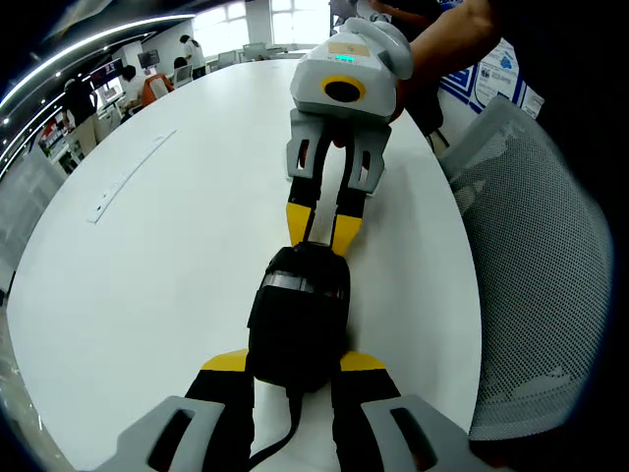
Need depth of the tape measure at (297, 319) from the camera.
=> 8.5 cm
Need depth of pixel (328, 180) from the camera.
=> 25.4 cm
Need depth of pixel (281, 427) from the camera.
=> 12.0 cm
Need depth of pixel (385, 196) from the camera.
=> 23.9 cm
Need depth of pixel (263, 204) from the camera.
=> 23.5 cm
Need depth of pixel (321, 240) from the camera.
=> 20.8 cm
